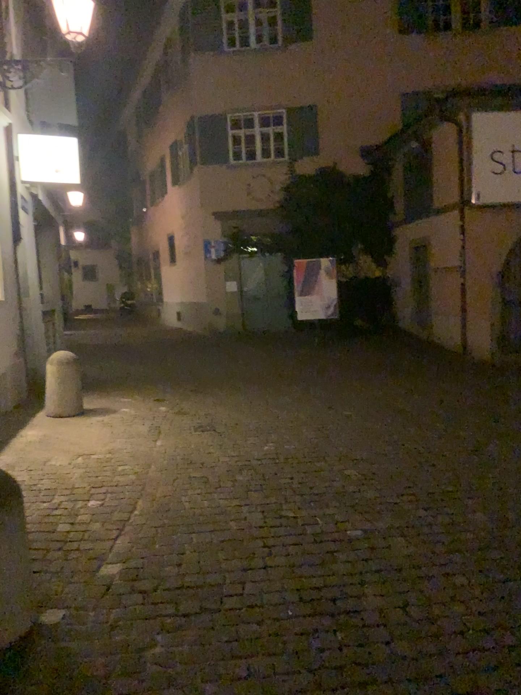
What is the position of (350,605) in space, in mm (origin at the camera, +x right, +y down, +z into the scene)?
(404, 1183, 2574)

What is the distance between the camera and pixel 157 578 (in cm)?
281

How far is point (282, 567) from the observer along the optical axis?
2918 mm

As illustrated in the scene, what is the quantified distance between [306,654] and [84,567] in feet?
4.15

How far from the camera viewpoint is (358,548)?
3.12m

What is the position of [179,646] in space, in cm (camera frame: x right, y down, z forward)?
(-32, 121, 229)

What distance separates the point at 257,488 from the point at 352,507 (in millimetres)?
684

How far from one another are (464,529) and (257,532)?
1203 millimetres

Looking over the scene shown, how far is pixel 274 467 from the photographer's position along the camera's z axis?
443 centimetres

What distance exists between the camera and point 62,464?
4516mm

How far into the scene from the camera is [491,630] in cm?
242

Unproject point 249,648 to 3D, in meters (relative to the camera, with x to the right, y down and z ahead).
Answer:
(-0.04, 1.21, 2.27)

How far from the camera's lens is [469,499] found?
380 centimetres

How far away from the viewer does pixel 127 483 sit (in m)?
4.09

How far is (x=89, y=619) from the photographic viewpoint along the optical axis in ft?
8.13
